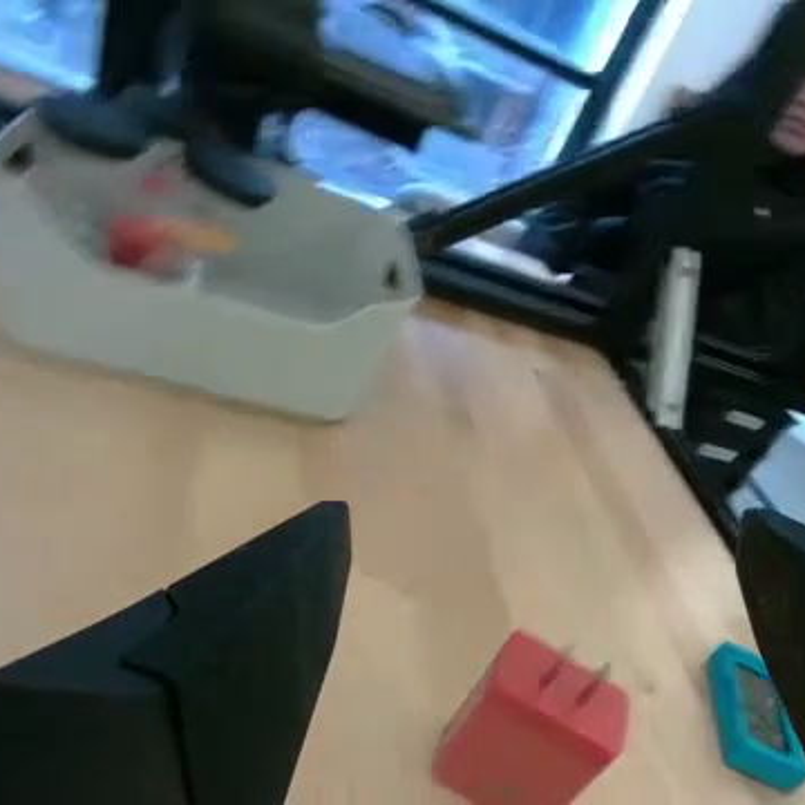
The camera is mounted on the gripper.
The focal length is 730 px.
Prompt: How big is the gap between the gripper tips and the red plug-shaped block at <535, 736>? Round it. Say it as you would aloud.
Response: fifteen centimetres

